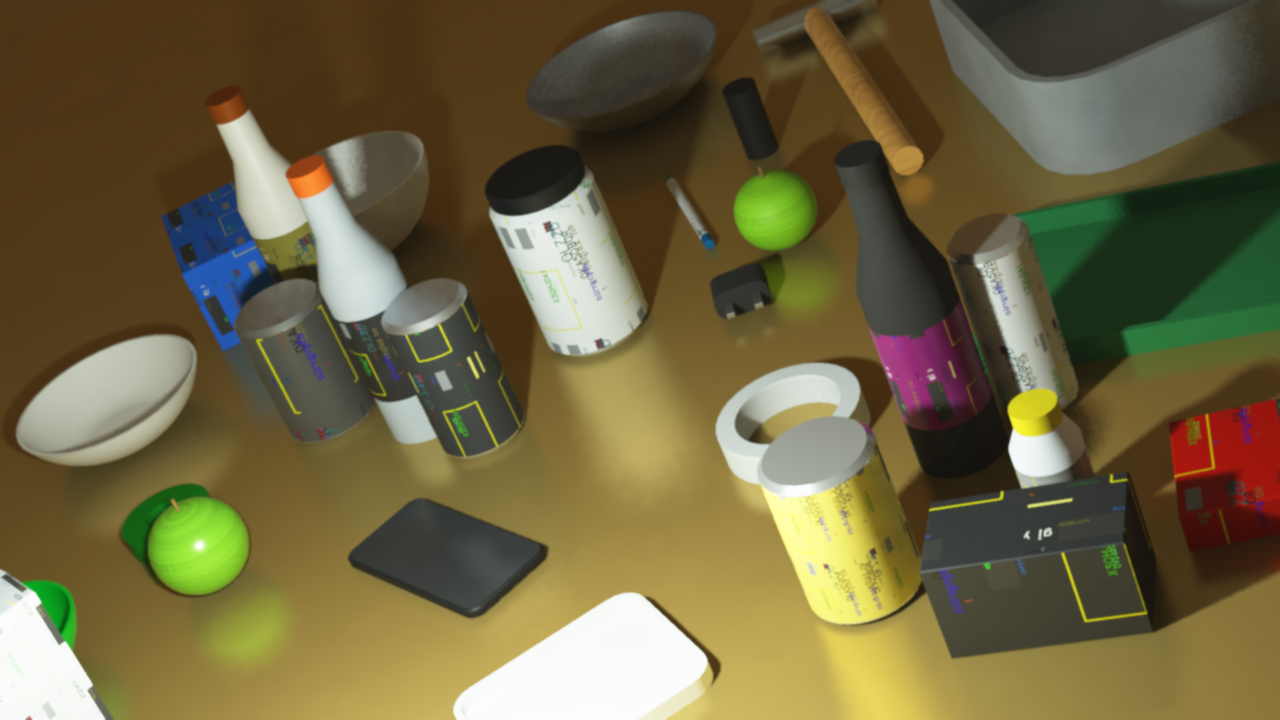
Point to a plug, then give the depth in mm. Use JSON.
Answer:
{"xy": [740, 291], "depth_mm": 1833}

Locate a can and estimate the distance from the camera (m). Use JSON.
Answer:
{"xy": [453, 368], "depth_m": 1.766}

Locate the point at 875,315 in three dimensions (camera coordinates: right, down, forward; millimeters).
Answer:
(146, -28, 1529)

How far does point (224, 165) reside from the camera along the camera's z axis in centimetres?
241.5

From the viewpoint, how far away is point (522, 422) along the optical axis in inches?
71.65

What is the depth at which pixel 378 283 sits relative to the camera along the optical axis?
1789 mm

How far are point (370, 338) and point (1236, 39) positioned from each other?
668 millimetres

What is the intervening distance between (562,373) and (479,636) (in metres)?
0.297

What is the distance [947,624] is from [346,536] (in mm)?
530

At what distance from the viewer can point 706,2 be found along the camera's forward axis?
2.328 metres

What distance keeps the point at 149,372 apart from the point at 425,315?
412mm

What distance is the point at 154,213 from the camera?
2.380m

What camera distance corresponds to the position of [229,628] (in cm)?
174.2

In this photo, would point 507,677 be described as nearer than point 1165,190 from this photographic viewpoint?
Yes

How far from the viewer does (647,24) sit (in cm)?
225.1

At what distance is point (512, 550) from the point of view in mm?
1682

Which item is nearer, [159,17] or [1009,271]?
[1009,271]

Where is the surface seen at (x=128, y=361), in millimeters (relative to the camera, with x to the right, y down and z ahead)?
(-431, 1, 2079)

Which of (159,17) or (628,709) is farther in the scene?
(159,17)
